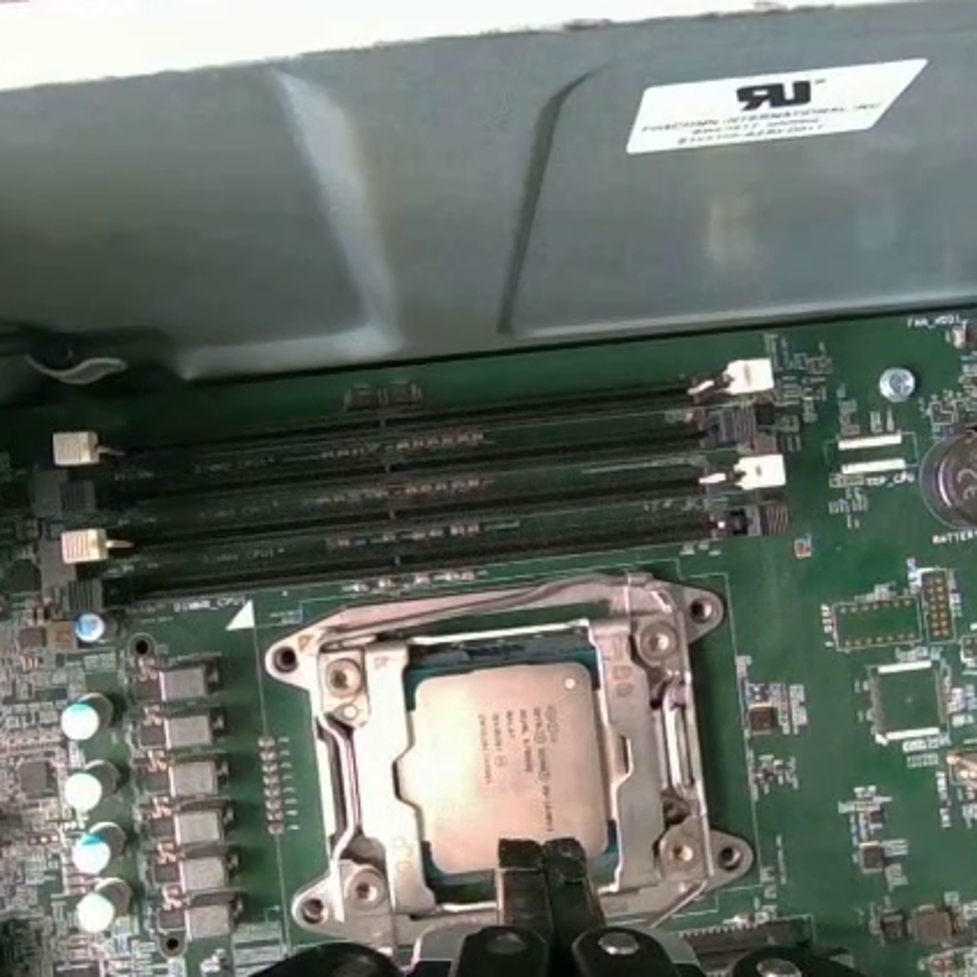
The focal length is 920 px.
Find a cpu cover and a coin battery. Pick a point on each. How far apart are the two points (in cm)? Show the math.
Cpu cover: at (661, 754), depth ≈ 20.1 cm
Coin battery: at (968, 476), depth ≈ 20.5 cm
Difference across the image ≈ 9.3 cm
Depth difference = 20.5 − 20.1 = 0.4 cm
Total distance = √(difference across the image² + depth difference²) = √(9.3² + 0.4²) = 9.3 cm
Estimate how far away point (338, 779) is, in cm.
20.1
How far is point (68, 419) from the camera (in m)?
0.206
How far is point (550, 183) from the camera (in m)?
0.119
